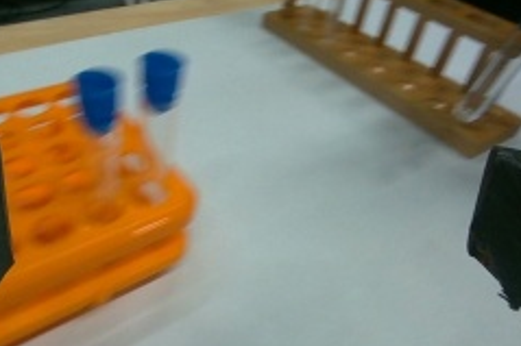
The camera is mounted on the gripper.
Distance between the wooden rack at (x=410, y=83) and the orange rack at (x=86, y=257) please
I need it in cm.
31.4 cm
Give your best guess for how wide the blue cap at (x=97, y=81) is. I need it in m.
0.011 m
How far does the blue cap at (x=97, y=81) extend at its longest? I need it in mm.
21 mm
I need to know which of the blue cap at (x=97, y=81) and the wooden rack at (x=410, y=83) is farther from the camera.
the wooden rack
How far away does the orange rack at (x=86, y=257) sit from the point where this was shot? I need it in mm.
190 mm
